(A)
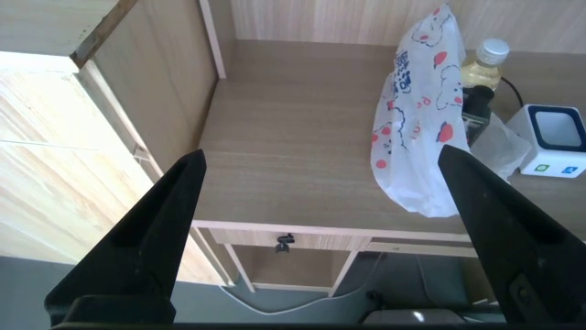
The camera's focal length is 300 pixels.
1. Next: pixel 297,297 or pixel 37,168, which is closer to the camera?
pixel 37,168
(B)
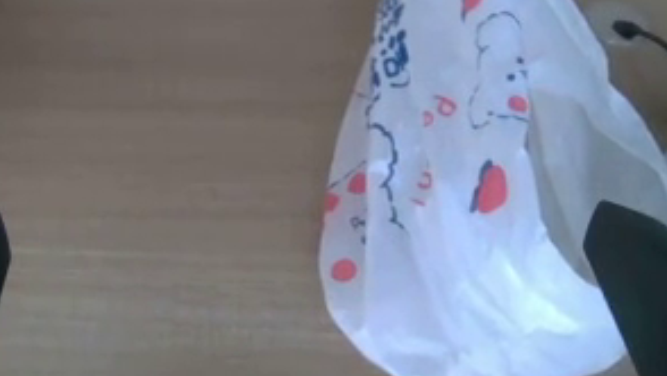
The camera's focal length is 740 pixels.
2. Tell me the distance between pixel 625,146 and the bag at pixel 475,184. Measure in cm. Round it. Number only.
18
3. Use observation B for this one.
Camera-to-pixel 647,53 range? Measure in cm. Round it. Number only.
72
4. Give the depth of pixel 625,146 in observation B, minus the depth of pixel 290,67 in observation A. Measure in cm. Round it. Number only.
-12
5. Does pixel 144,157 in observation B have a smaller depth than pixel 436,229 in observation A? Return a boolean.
False
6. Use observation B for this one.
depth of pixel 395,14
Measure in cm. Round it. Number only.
53
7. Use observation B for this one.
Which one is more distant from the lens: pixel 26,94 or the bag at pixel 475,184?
pixel 26,94
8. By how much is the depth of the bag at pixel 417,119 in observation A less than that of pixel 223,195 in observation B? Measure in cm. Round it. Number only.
10
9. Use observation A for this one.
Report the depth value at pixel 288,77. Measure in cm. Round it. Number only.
66
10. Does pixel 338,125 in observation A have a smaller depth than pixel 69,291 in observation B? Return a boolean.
False
